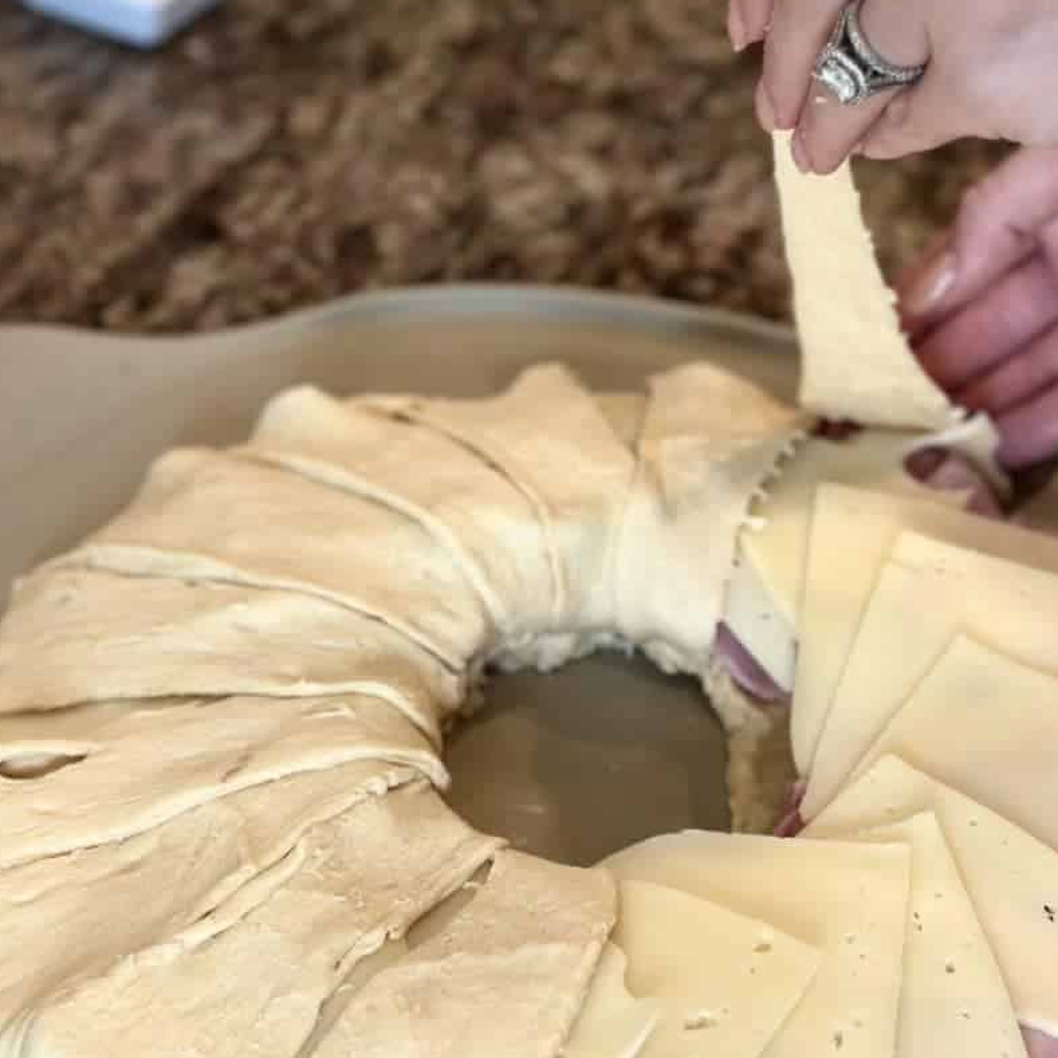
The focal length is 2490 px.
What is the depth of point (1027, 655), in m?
0.54
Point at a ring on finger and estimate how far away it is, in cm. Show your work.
Location: (858, 61)
Edge pixels: (832, 34), (887, 90)
Size in pixels = sqrt((887 - 832)^2 + (90 - 34)^2) = 78 px
True size ≈ 1.5 cm
Distance from the camera = focal length * true size / size in pixels = 2490 * 1.5 / 78 = 47.9 cm
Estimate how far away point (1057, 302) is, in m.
0.64
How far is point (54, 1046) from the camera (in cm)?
47.4
